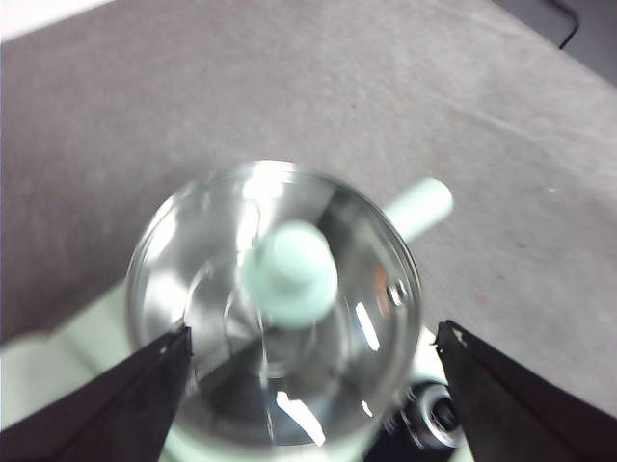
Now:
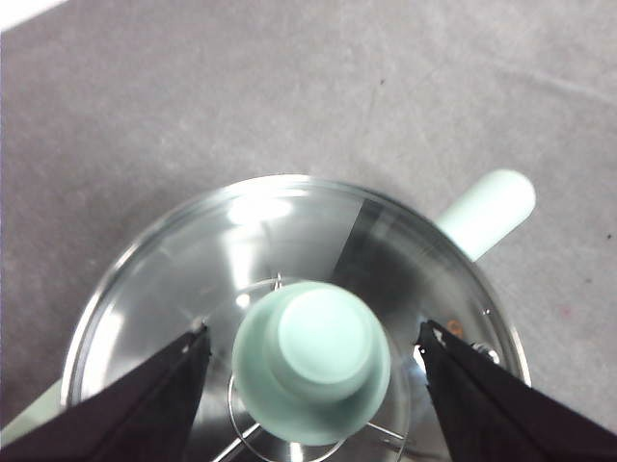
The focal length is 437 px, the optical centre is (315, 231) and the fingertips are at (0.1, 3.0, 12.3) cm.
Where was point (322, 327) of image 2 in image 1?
[298, 250]
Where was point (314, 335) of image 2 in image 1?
[293, 254]
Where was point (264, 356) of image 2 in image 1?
[261, 267]
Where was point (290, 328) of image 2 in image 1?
[279, 249]
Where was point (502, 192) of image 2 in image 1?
[428, 194]
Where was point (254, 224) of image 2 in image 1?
[250, 199]
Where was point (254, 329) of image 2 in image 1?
[255, 256]
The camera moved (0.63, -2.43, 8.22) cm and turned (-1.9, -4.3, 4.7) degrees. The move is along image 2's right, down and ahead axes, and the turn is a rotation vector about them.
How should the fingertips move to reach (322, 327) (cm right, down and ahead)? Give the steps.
In image 1: (298, 250)
Lens distortion: small
Without the rotation = (298, 250) rotated by (1.9, 4.3, -4.7) degrees = (332, 235)
Disparity in y = 235 - 327 = -92 px
Pixels from centre = 235 - 231 = 4 px
Depth = (focal length * move down - pixels from centre * move ahead) / disparity = (437 * (-2.43) - 4 * 8.22) / (-92) = (-1061.91 - 32.88) / (-92) = -1094.79 / (-92) = 11.9 cm
Right of the camera = (x - centre x) * depth / focal length = (322 - 315) * 11.9 / 437 = 0.2 cm
Down from the camera = (y - centre y) * depth / focal length = (327 - 231) * 11.9 / 437 = 2.6 cm
From the fingertips = (right, down, depth) - fingertips = (0.2, 2.6, 11.9) - (0.1, 3.0, 12.3) = (0.1, -0.4, -0.4) cm
Would the fingertips close on that exact spot? yes
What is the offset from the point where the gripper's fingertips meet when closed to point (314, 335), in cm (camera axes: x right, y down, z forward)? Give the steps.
In image 1: (293, 254)
Lens distortion: small
Without the rotation = (293, 254) rotated by (1.9, 4.3, -4.7) degrees = (327, 240)
Disparity in y = 240 - 335 = -95 px
Pixels from centre = 240 - 231 = 9 px
Depth = (focal length * move down - pixels from centre * move ahead) / disparity = (437 * (-2.43) - 9 * 8.22) / (-95) = (-1061.91 - 73.98) / (-95) = -1135.89 / (-95) = 12.0 cm
Right of the camera = (x - centre x) * depth / focal length = (314 - 315) * 12.0 / 437 = 0.0 cm
Down from the camera = (y - centre y) * depth / focal length = (335 - 231) * 12.0 / 437 = 2.9 cm
From the fingertips = (right, down, depth) - fingertips = (0.0, 2.9, 12.0) - (0.1, 3.0, 12.3) = (-0.1, -0.1, -0.3) cm
Would the fingertips close on that exact spot? yes
